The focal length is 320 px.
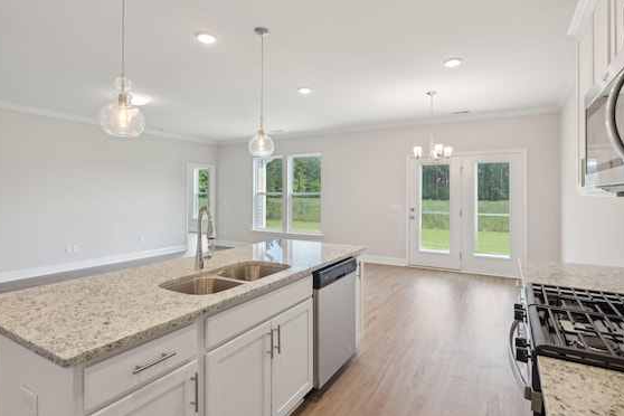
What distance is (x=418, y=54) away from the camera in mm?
3014

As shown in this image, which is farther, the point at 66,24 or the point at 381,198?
the point at 381,198

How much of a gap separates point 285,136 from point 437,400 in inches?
238

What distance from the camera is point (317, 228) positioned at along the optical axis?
277 inches

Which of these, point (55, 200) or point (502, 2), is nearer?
point (502, 2)

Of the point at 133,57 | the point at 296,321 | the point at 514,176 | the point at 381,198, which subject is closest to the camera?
the point at 296,321

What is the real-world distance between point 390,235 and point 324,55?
3.79 metres

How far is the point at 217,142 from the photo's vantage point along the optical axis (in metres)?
8.20

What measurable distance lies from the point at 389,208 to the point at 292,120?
2.42 m

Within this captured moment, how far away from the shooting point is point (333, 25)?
2.51 m

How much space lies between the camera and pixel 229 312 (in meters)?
1.47

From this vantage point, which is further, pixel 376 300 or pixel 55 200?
pixel 55 200

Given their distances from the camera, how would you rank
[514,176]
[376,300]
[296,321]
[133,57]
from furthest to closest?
[514,176]
[376,300]
[133,57]
[296,321]

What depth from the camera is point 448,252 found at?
18.0 ft

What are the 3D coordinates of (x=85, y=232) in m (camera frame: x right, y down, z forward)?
(-3.97, 0.42, 5.86)

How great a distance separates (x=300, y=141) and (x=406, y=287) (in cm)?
397

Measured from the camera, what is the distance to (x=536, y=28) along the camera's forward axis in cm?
251

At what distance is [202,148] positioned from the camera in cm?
798

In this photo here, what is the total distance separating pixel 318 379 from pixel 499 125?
16.0 ft

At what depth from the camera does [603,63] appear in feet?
4.48

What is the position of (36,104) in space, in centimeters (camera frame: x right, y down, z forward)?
(-410, -155, 496)

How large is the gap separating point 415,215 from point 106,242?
5691 mm

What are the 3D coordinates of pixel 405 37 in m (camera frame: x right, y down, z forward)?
(0.80, -1.45, 2.69)
